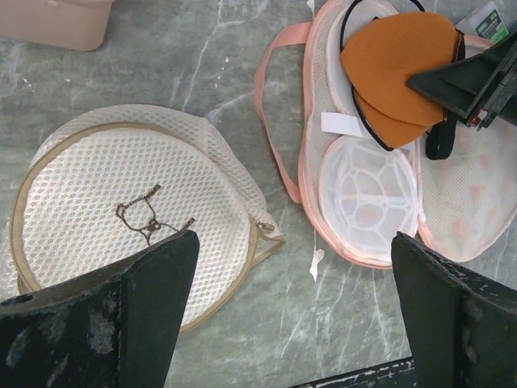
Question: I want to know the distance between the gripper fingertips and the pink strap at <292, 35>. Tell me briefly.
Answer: 29 cm, roughly.

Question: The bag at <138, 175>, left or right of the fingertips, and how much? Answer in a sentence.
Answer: It comes to 12 cm to the left.

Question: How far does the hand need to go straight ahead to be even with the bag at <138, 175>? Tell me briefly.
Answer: Approximately 10 cm.

